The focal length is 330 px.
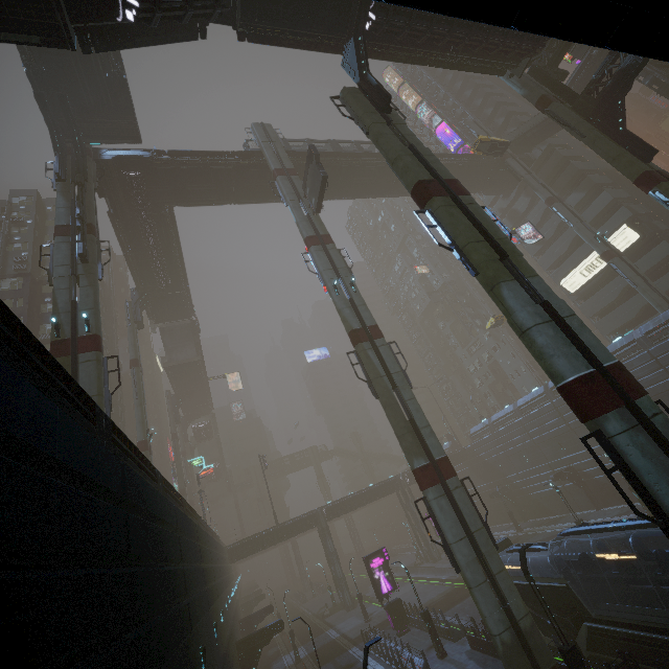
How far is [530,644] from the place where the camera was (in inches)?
564

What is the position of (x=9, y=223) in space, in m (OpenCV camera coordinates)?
(-40.97, -14.05, 42.22)

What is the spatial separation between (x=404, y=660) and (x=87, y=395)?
2719cm

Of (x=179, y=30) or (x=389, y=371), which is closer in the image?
(x=179, y=30)

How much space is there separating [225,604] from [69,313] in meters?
24.1

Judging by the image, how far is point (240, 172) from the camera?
110 ft

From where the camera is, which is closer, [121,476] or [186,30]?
[121,476]

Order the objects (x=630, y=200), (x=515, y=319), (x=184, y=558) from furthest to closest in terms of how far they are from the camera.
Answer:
(x=630, y=200) > (x=184, y=558) > (x=515, y=319)

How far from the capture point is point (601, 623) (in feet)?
46.4

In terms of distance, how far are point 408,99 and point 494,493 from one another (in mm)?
74794

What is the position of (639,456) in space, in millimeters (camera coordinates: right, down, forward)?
(7430, 2969, 8156)

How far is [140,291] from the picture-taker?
40125 millimetres

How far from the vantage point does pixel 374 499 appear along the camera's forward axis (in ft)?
162

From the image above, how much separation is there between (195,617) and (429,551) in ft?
159

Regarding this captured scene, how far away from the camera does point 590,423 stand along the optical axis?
895cm

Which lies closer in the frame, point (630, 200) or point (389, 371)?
point (389, 371)

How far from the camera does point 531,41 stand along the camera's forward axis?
1947 centimetres

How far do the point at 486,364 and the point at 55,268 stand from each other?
67.5m

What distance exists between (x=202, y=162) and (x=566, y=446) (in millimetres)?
50656

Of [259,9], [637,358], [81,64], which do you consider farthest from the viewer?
[637,358]

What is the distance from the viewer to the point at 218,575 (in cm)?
2306

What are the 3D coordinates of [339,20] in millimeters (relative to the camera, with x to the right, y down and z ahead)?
(229, -15318, 16312)

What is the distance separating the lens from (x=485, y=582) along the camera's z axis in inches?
603
